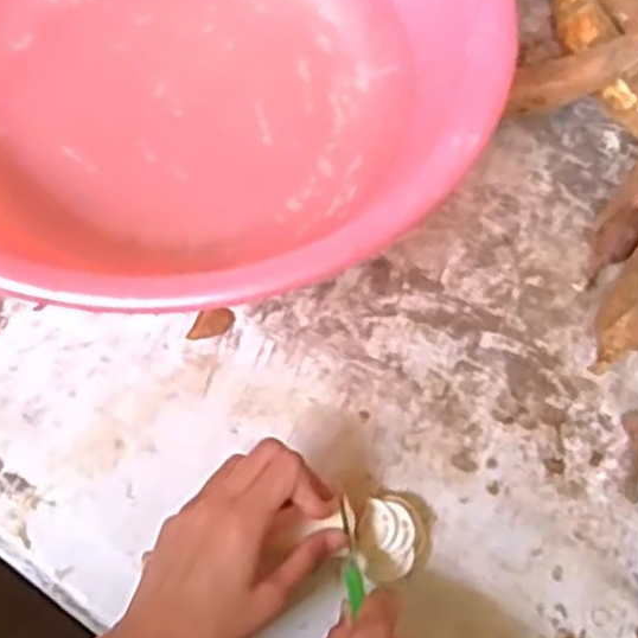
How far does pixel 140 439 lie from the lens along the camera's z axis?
53.8 centimetres

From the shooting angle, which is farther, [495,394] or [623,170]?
[623,170]

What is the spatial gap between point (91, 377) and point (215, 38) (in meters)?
0.258

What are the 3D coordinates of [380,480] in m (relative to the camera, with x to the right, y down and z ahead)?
(0.035, 0.092, 0.533)

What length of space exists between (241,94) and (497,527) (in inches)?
12.91

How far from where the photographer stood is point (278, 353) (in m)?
0.567

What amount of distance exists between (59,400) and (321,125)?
9.75 inches

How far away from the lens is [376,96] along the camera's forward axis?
0.630m

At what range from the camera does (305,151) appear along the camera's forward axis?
2.025ft

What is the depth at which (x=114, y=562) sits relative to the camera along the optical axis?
0.510 meters

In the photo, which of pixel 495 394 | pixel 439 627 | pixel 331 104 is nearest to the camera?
pixel 439 627

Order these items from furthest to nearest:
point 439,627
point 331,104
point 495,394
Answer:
point 331,104, point 495,394, point 439,627

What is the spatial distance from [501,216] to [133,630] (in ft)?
1.146

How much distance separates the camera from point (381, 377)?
0.565 m

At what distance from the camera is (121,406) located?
54.5 cm

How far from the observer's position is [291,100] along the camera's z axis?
2.075ft

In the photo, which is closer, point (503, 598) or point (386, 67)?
point (503, 598)

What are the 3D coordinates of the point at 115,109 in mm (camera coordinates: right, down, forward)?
(-136, -140, 620)

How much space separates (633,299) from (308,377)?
19.7cm

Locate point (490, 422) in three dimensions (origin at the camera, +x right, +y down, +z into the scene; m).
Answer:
(0.101, 0.061, 0.554)

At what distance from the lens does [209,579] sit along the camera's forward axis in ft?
1.457

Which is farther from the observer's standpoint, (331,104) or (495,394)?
(331,104)
